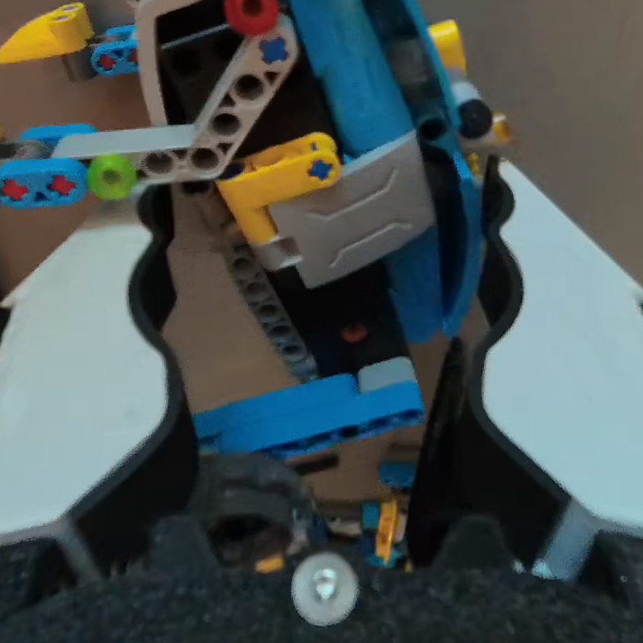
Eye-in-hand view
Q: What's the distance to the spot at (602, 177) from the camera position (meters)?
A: Its depth is about 0.184 m.
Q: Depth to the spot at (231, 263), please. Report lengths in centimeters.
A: 13.4 cm from the camera.
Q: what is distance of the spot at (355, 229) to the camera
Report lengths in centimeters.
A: It's roughly 12.0 cm from the lens.
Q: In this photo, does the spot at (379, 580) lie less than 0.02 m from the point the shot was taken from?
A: No.
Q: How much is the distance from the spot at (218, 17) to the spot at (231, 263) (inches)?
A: 2.2 in
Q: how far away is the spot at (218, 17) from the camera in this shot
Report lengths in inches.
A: Approximately 3.7 in.
